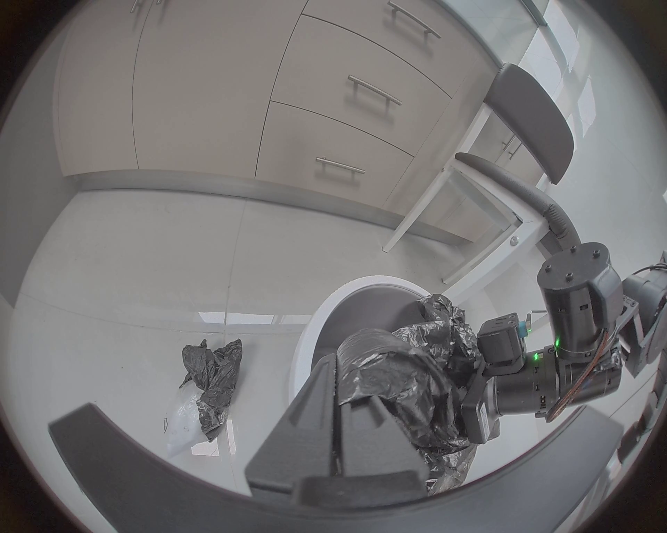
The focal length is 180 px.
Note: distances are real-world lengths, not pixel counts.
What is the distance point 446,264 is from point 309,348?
954 millimetres

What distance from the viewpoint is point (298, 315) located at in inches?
15.74

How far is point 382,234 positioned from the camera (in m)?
0.764

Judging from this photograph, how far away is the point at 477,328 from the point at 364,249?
2.039 ft

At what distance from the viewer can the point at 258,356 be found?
0.312m

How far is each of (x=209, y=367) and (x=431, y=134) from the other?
764 mm

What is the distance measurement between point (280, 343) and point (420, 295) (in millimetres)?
282

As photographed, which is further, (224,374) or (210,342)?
(210,342)

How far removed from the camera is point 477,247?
0.949m

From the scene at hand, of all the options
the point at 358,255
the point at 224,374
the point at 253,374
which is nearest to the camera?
the point at 224,374

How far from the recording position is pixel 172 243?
36.7 centimetres

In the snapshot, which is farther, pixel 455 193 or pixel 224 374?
pixel 455 193

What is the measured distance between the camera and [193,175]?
1.426ft

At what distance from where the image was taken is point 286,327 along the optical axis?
372 mm

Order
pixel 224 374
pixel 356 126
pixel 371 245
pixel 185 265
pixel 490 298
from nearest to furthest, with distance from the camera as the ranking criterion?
pixel 224 374 < pixel 185 265 < pixel 356 126 < pixel 371 245 < pixel 490 298

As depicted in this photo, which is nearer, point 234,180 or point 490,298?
point 234,180

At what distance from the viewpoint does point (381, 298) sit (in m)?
0.214

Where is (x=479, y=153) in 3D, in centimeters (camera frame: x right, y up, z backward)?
(55.1, 43.0, -48.5)

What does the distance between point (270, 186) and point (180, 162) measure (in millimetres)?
289

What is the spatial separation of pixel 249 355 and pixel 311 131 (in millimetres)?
540

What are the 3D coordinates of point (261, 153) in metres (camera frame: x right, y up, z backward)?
(-0.193, 0.307, -0.417)

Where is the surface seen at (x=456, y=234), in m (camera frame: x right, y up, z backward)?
(0.698, 0.183, -0.880)

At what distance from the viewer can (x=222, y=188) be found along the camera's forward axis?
1.673 ft
